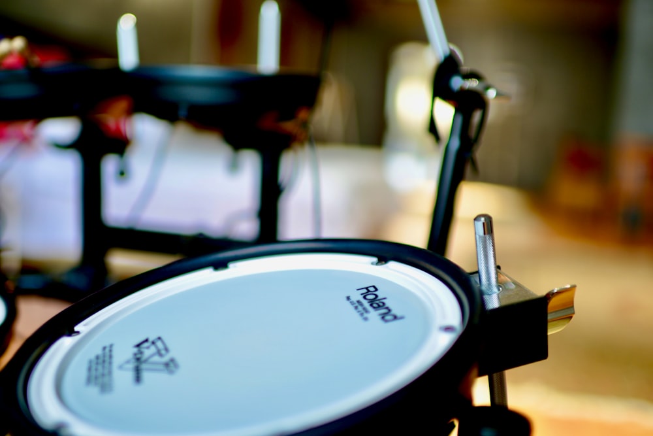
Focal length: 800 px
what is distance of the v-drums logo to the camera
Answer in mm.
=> about 540 mm
